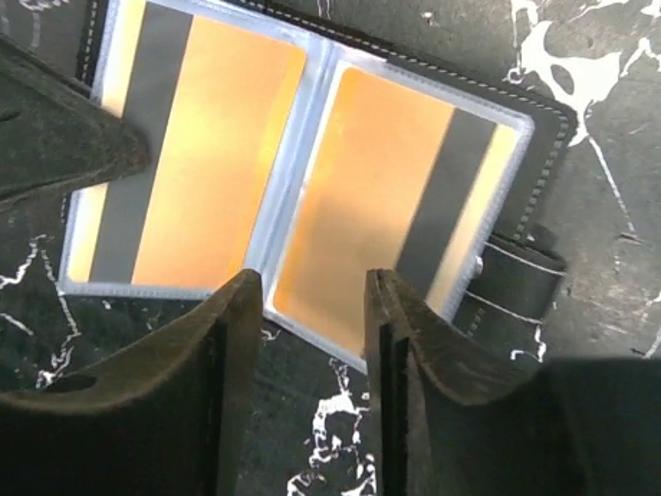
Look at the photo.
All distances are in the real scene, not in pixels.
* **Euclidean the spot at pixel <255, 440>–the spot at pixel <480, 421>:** 0.19 m
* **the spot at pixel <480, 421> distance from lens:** 0.05 m
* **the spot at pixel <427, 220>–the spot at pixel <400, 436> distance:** 0.08 m
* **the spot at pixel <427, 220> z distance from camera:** 0.16 m
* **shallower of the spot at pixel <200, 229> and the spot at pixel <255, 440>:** the spot at pixel <200, 229>
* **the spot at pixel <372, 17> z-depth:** 0.16 m
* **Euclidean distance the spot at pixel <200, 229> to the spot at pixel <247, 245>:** 0.02 m
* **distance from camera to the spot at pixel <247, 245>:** 0.19 m
